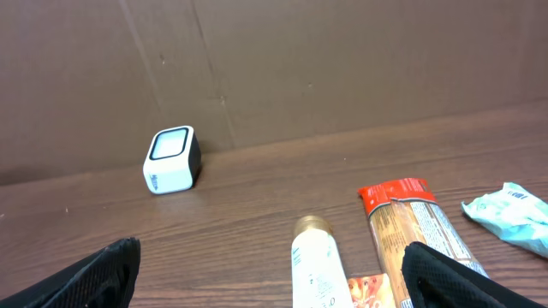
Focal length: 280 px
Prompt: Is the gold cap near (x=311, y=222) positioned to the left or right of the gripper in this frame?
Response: For the gold cap near (x=311, y=222), it's right.

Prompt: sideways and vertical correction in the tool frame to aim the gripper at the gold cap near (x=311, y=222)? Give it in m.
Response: In the gripper frame, pointing the fingers straight at the gold cap near (x=311, y=222) calls for a shift of 0.042m right and 0.122m down.

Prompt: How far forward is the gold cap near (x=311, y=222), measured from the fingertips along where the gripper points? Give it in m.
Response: 0.171m more.

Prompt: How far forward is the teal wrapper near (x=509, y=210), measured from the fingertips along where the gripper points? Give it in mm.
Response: 163mm.

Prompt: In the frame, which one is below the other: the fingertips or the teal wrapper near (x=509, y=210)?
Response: In the frame, the fingertips are below the teal wrapper near (x=509, y=210).

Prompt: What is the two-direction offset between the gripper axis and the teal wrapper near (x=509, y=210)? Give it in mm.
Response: It's 244mm right and 101mm down in the gripper's frame.

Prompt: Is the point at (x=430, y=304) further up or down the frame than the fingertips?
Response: The point at (x=430, y=304) is further down in the frame.

